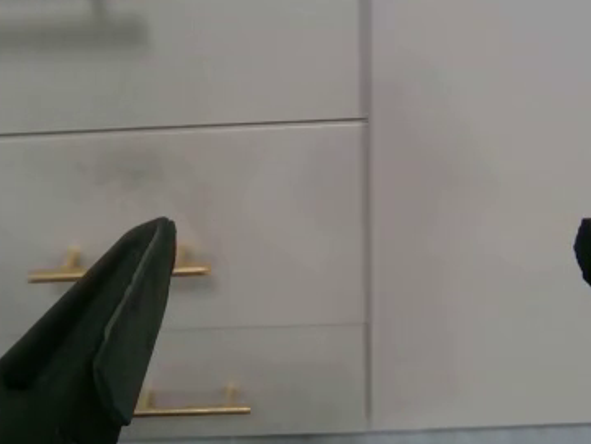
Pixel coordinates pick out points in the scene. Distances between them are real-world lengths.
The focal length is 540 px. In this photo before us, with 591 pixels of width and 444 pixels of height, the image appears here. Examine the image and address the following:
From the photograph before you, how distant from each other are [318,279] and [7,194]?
0.242 m

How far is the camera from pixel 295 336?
1.666 ft

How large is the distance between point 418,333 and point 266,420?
0.231 meters

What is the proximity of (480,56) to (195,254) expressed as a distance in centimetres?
25.9

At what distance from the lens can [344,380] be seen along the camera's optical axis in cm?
55.8

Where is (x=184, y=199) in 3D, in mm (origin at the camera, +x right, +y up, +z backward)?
(-80, 16, -397)

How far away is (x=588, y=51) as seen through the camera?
306 millimetres

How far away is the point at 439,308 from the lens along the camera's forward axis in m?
0.474

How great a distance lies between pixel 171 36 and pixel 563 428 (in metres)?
0.703

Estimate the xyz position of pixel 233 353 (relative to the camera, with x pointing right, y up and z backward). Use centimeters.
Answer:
(-6.1, -13.0, -53.0)

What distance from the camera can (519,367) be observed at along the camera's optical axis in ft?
1.774

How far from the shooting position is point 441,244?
0.420 meters

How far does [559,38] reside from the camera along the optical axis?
30.2 cm

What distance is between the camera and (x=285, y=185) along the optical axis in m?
0.385

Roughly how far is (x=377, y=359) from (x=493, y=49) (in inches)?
12.93

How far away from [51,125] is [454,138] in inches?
10.36

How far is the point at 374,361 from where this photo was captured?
534mm

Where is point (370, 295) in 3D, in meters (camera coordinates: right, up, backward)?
(0.066, -0.065, -0.464)

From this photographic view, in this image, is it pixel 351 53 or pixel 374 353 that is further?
pixel 374 353

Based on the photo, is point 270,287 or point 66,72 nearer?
point 66,72

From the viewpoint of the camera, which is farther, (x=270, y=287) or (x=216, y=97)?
(x=270, y=287)
